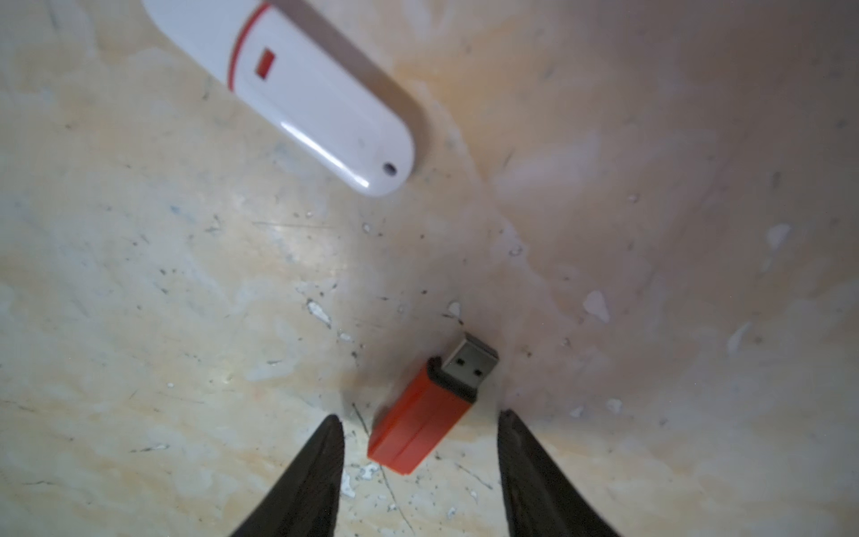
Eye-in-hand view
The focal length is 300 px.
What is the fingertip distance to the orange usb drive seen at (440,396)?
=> The gap is 1.6 centimeters.
